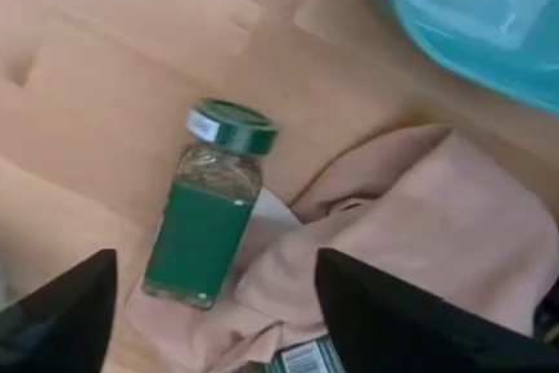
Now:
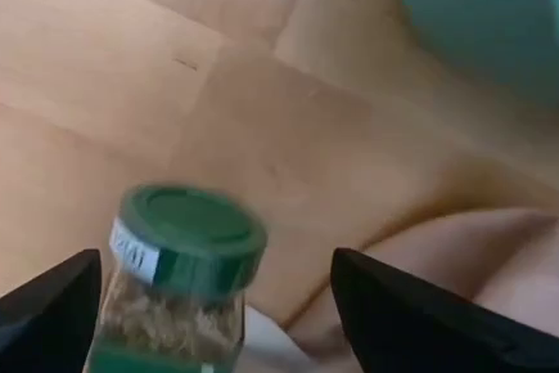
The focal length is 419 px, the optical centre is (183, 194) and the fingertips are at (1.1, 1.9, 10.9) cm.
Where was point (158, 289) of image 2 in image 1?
[216, 146]
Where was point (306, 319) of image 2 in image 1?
[302, 201]
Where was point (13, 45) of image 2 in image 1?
[136, 8]
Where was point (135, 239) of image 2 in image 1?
[205, 118]
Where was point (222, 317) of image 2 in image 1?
[251, 173]
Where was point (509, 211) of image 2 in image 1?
[431, 125]
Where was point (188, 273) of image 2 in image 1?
[234, 137]
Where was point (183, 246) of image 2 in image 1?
[232, 122]
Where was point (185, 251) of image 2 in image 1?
[234, 124]
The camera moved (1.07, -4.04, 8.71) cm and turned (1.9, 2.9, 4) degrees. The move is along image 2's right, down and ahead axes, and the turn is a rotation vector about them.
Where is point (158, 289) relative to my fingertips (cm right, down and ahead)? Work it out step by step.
Match in image 1: (216, 146)
Lens distortion: small
Corrected for the turn = (216, 146) rotated by (-1.9, -2.9, -4) degrees = (192, 159)
Shift in y = 159 − 289 = -130 px
Pixels from centre = 159 − 194 = -35 px
Depth = (focal length × move down − pixels from centre × move ahead) ÷ shift = (419 × (-4.04) − (-35) × 8.71) ÷ (-130) = (-1692.76 − (-304.85)) ÷ (-130) = -1387.91 ÷ (-130) = 10.7 cm
Right of the camera = (x − centre x) × depth ÷ focal length = (158 − 183) × 10.7 ÷ 419 = -0.6 cm
Down from the camera = (y − centre y) × depth ÷ focal length = (289 − 194) × 10.7 ÷ 419 = 2.4 cm
Offset = (right, down, depth) − fingertips = (-0.6, 2.4, 10.7) − (1.1, 1.9, 10.9) = (-1.7, 0.5, -0.2) cm
Would closing now pinch that exact spot? yes
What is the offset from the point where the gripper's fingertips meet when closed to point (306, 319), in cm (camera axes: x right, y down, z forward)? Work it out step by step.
Match in image 1: (302, 201)
Lens distortion: small
Corrected for the turn = (302, 201) rotated by (-1.9, -2.9, -4) degrees = (280, 207)
Shift in y = 207 − 319 = -112 px
Pixels from centre = 207 − 194 = 13 px
Depth = (focal length × move down − pixels from centre × move ahead) ÷ shift = (419 × (-4.04) − 13 × 8.71) ÷ (-112) = (-1692.76 − 113.23) ÷ (-112) = -1805.99 ÷ (-112) = 16.1 cm
Right of the camera = (x − centre x) × depth ÷ focal length = (306 − 183) × 16.1 ÷ 419 = 4.7 cm
Down from the camera = (y − centre y) × depth ÷ focal length = (319 − 194) × 16.1 ÷ 419 = 4.8 cm
Offset = (right, down, depth) − fingertips = (4.7, 4.8, 16.1) − (1.1, 1.9, 10.9) = (3.6, 2.9, 5.2) cm
Would closing now pinch that exact spot? no
